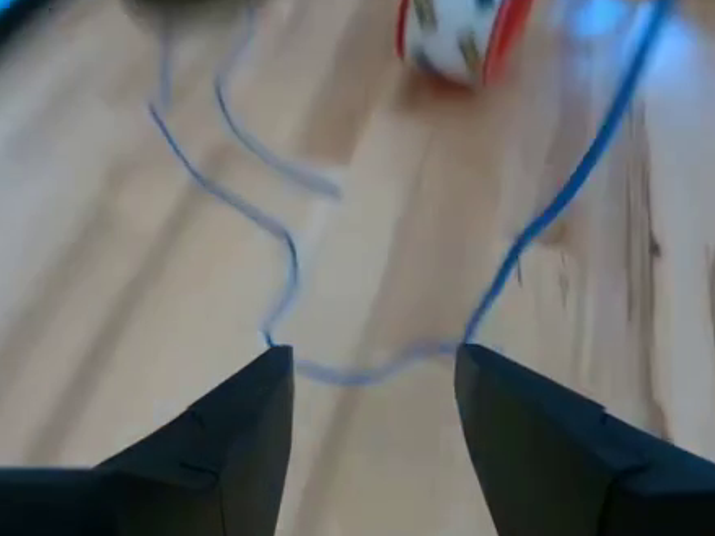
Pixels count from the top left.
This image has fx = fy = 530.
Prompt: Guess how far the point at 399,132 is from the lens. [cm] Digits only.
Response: 33.1

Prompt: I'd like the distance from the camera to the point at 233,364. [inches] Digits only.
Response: 9.4

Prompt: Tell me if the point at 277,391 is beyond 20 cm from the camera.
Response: no

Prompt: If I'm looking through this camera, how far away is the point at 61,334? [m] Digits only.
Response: 0.243

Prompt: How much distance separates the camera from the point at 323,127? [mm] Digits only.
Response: 332

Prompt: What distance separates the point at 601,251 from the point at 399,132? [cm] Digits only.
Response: 13.4

